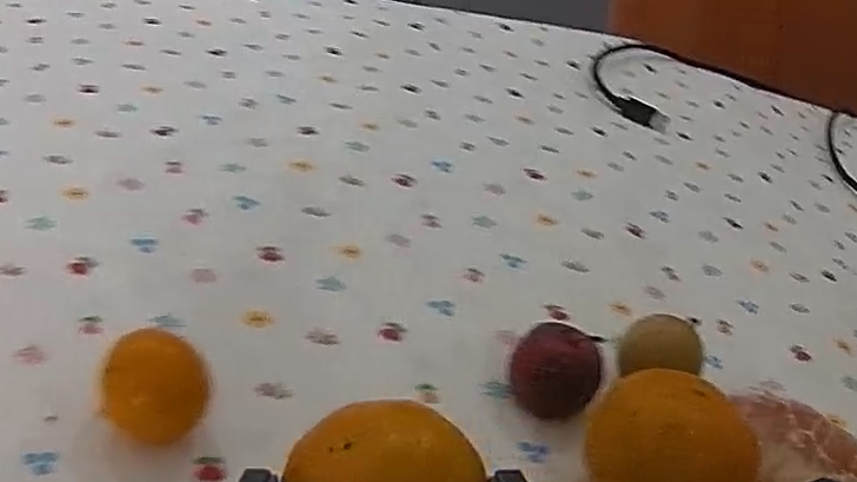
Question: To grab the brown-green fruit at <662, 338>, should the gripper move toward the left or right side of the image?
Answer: Right

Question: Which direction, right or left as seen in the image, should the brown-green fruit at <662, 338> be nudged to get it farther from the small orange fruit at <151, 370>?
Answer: Right

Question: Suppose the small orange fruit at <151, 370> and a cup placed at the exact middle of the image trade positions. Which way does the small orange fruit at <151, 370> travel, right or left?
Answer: Right

